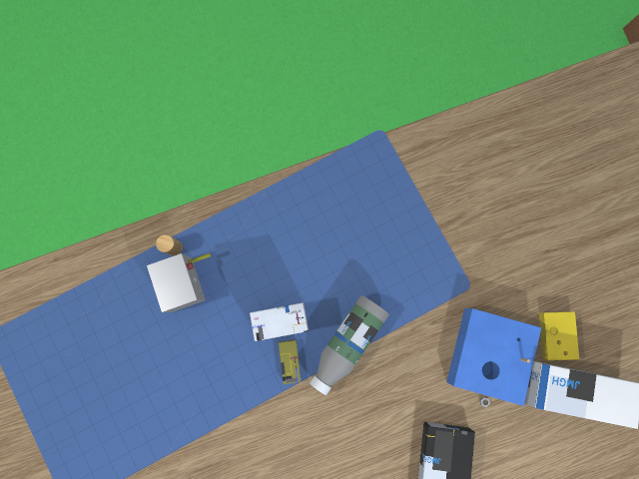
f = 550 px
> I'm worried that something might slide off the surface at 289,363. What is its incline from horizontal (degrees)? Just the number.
0
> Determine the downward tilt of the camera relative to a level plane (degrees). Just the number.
83
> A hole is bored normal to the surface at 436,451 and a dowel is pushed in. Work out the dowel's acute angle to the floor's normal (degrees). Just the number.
0
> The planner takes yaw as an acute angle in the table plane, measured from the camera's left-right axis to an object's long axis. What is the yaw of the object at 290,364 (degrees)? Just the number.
83
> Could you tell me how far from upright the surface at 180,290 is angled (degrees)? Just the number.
90
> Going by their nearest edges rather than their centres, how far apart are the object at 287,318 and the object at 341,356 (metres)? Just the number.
0.04
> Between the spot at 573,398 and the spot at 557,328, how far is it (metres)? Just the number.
0.10
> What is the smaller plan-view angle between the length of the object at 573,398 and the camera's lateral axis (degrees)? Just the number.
11
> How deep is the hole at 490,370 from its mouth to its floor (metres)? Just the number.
0.04
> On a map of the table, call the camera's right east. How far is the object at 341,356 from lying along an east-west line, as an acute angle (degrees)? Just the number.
55
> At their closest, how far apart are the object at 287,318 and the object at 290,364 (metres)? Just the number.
0.01
